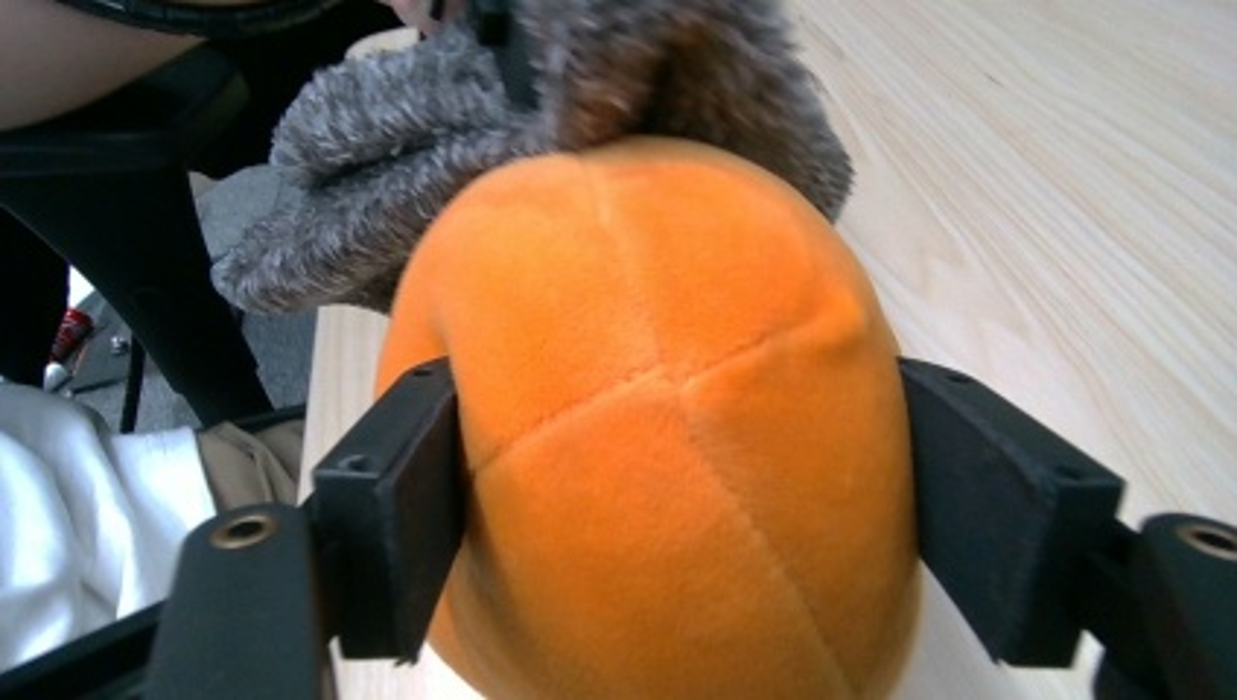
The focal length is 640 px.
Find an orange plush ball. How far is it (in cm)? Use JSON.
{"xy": [637, 290], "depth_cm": 7.7}
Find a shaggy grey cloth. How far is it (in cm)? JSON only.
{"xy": [681, 68], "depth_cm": 10.9}
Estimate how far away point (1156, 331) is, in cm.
21.6
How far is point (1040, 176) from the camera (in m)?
0.27
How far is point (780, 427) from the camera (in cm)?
7.5
